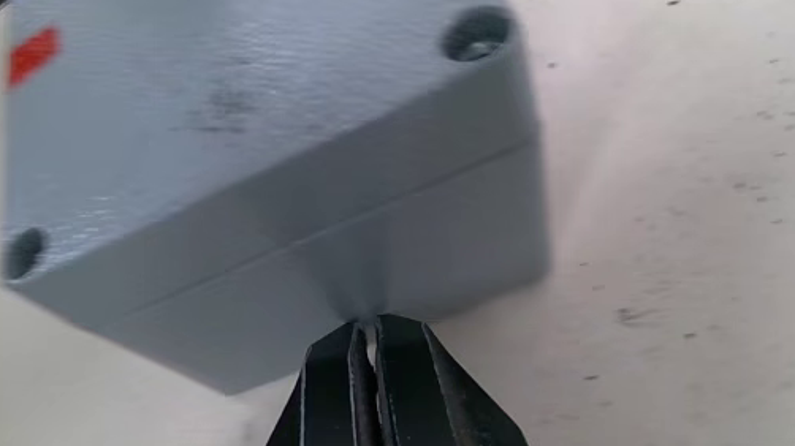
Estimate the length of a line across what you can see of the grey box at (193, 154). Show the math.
Actual size ≈ 7.1 cm
Endpoints: (8, 154), (537, 154)
Size in the image = 537 − 8 = 529 px
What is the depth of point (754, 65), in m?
0.113
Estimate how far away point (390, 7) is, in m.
0.071
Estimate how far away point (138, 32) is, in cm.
8.7
